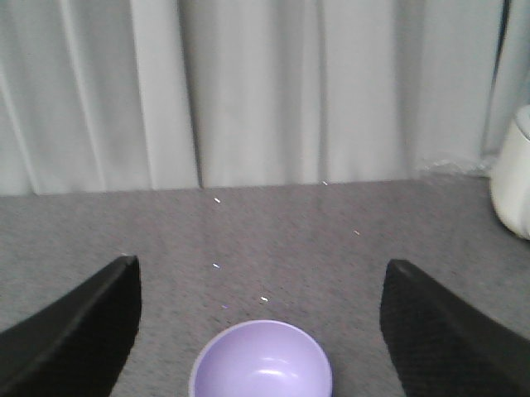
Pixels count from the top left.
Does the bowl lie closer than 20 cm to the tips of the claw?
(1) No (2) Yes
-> 1
